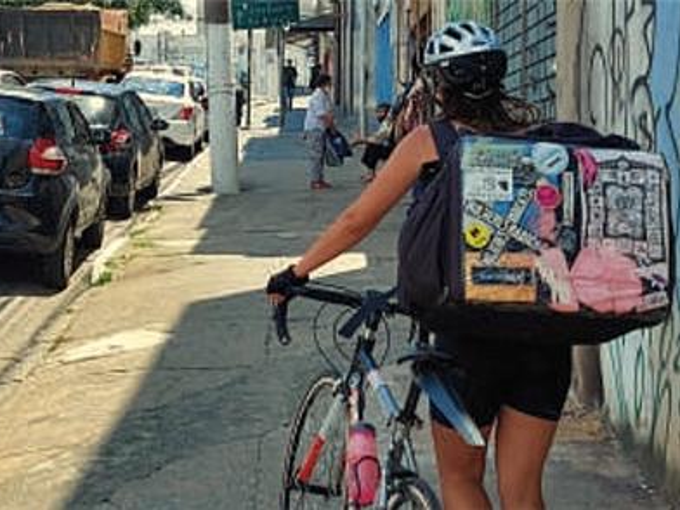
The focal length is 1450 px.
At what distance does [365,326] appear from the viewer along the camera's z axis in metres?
4.23

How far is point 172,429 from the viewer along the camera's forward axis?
7295mm

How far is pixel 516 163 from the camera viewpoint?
3.51 metres

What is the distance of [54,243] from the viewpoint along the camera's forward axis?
11.8 metres

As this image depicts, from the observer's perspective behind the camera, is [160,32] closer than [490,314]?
No

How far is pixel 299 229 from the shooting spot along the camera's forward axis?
15500mm

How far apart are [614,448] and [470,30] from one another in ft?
10.3

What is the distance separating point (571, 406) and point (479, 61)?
3914mm

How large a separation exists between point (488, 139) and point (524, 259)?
0.31 m

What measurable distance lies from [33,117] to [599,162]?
901cm

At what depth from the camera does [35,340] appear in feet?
33.5

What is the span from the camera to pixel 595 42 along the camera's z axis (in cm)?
706

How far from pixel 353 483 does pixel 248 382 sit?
14.0ft

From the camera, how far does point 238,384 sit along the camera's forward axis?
27.0ft

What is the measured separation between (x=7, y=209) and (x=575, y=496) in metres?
6.90

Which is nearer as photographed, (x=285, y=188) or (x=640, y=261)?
(x=640, y=261)

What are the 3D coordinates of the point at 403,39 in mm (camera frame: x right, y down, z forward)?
(1130, -3853, 25803)

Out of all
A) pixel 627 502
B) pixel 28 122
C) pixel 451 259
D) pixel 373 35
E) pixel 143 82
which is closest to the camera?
pixel 451 259

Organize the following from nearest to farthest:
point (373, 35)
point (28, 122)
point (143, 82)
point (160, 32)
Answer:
point (28, 122), point (143, 82), point (373, 35), point (160, 32)

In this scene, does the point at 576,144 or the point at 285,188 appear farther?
the point at 285,188

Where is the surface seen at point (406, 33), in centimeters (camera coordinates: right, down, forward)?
(116, -385, 2521)

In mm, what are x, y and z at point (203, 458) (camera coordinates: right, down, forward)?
(-625, 936, 6680)

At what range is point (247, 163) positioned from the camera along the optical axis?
25072mm
